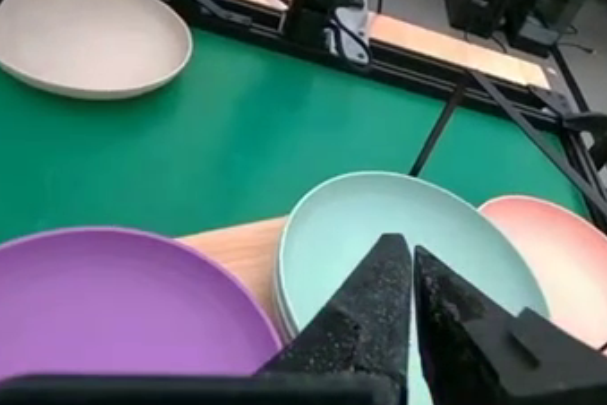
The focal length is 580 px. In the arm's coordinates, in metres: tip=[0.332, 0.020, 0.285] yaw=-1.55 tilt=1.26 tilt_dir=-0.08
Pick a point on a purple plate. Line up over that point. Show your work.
Purple plate: pixel (85, 301)
Going straight down, the gripper lands: below the image
Offset right in the image ≈ -0.093 m
Offset up in the image ≈ 0.122 m
Image right, in the arm's axes = (cos(yaw), sin(yaw)) = (cos(-1.55), sin(-1.55)) = (0.021, -1.000)
Image up, in the arm's axes = (-sin(yaw), cos(yaw)) = (1.000, 0.021)
Move = offset right · image right + offset up · image up = -0.093 · (0.021, -1.000) + 0.122 · (1.000, 0.021) = (0.120, 0.096) m
Target = tip + move = (0.332, 0.020) + (0.120, 0.096) = (0.452, 0.116) m
Distance to move = √(0.120² + 0.096²) = 0.154 m
Lined up already (within 0.02 m)? 0.154 ≥ 0.02, so no
